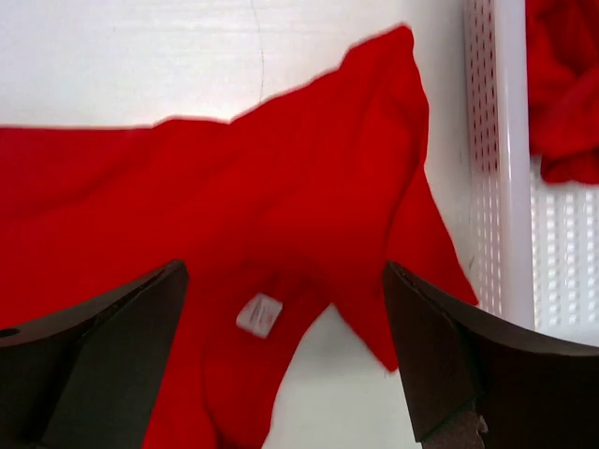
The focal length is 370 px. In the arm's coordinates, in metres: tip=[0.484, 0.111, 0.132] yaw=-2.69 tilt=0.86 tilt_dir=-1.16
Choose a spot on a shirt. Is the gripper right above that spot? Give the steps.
Shirt: pixel (234, 187)
Spot straight below the gripper: (283, 249)
Gap right in the image ~ -0.035 m
Gap up in the image ~ 0.043 m
Image right, in the arm's axes = (cos(yaw), sin(yaw)) = (cos(-2.69), sin(-2.69)) = (-0.900, -0.436)
Image up, in the arm's axes = (-sin(yaw), cos(yaw)) = (0.436, -0.900)
Move = gap right * image right + gap up * image up = -0.035 * (-0.900, -0.436) + 0.043 * (0.436, -0.900) = (0.050, -0.023) m
Goal = tip + move = (0.484, 0.111) + (0.050, -0.023) = (0.534, 0.088) m
Distance to move = sqrt(0.050**2 + (-0.023)**2) = 0.055 m
Lined up (within 0.02 m)? 0.055 >= 0.02, so no
